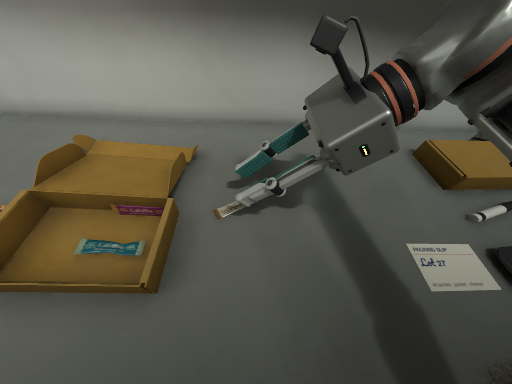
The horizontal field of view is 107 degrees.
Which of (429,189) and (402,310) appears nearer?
(402,310)

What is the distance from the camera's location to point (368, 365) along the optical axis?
22.9cm

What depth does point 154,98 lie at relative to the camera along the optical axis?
44.1 cm

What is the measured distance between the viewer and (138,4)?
31.8cm

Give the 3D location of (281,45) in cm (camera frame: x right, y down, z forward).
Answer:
(5.2, -29.8, 38.5)

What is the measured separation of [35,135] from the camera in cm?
39.5

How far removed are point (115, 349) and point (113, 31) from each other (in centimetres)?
49.3

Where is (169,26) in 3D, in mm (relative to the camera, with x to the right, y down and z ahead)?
(-157, -300, 344)

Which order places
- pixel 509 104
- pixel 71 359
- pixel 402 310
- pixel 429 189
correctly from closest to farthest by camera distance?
pixel 509 104
pixel 71 359
pixel 402 310
pixel 429 189

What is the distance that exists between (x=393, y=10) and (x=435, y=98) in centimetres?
33.9

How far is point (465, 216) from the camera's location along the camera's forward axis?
0.392 metres

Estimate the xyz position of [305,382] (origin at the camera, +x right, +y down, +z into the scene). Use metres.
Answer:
(0.056, 0.215, 0.214)

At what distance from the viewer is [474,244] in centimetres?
35.2

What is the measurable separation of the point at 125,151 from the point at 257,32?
1.151 ft

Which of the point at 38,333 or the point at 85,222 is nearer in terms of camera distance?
the point at 38,333

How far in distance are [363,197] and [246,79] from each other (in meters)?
0.363

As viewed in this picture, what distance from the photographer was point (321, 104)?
0.701 feet

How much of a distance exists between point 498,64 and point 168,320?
15.67 inches

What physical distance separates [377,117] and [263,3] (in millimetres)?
330

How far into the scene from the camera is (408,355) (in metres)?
0.239

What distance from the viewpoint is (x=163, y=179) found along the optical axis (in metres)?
0.325

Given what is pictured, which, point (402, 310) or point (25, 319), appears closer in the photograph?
point (25, 319)

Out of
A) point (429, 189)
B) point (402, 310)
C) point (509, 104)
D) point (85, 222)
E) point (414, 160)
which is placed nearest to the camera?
point (509, 104)
